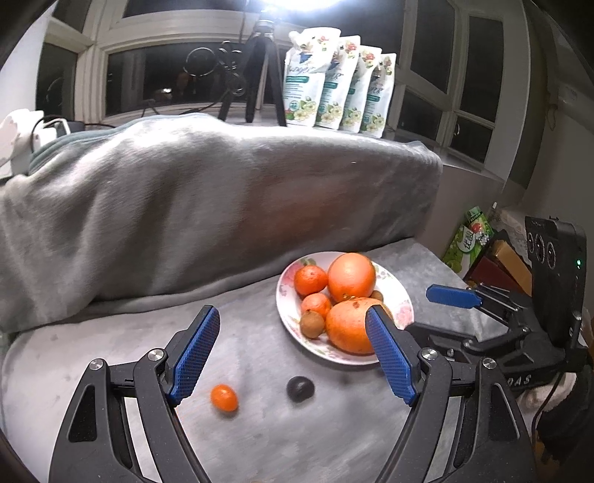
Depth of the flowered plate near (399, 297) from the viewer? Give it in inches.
11.1
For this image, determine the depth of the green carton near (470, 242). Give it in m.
0.599
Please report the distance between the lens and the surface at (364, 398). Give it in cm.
18.8
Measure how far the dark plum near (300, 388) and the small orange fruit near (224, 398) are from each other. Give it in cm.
7.1
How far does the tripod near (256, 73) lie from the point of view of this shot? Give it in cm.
25.3
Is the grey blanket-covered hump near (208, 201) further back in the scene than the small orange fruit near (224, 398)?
yes
